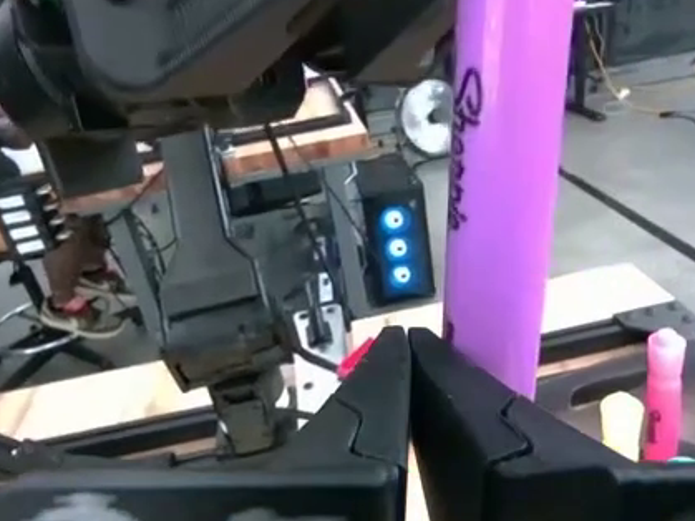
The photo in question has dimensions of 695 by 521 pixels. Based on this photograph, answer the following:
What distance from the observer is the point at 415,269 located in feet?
6.801

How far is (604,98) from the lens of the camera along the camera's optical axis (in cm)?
438.7

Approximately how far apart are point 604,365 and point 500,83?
32.0 cm

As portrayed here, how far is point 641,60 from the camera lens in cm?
468.3

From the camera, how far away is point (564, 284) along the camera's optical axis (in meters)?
0.572

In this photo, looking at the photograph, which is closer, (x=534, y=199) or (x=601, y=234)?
(x=534, y=199)

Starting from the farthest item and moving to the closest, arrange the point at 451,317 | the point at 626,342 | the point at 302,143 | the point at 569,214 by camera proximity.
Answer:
the point at 569,214
the point at 302,143
the point at 626,342
the point at 451,317

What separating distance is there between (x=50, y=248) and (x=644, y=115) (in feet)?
13.137

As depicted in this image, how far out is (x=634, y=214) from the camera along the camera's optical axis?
2.564m

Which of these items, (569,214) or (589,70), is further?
(589,70)

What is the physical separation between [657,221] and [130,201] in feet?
7.438

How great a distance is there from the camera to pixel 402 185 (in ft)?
6.428

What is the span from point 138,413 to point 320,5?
0.499 metres

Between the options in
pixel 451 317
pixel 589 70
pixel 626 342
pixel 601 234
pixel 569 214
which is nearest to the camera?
pixel 451 317

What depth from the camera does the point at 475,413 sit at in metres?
0.069

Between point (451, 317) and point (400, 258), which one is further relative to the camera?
point (400, 258)

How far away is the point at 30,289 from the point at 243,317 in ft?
6.837

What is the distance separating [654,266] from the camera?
2.133m

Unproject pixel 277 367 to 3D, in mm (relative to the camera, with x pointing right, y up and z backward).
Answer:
(-53, -82, -415)

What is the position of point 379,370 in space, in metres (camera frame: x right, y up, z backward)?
(0.005, -0.017, -0.083)

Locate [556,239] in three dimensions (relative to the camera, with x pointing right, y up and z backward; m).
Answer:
(0.984, 0.097, -2.496)

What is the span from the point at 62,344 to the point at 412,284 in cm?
134.3

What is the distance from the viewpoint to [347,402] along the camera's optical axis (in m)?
0.073
